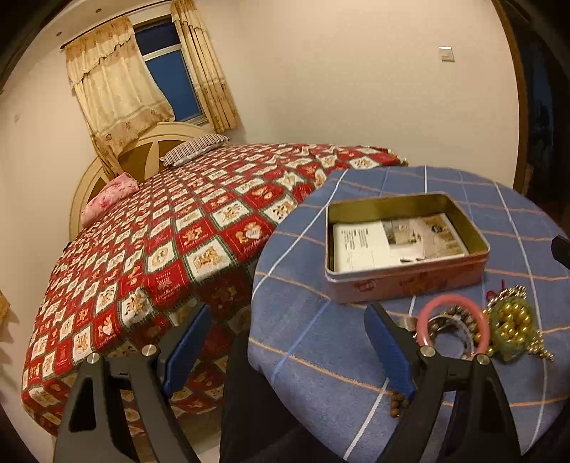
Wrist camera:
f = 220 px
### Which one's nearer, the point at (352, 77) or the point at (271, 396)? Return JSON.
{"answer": "point at (271, 396)"}

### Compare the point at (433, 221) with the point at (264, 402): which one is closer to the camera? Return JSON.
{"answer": "point at (264, 402)"}

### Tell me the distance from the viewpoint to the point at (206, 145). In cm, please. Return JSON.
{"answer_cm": 171.6}

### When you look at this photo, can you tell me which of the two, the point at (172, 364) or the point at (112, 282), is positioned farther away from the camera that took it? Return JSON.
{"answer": "point at (112, 282)"}

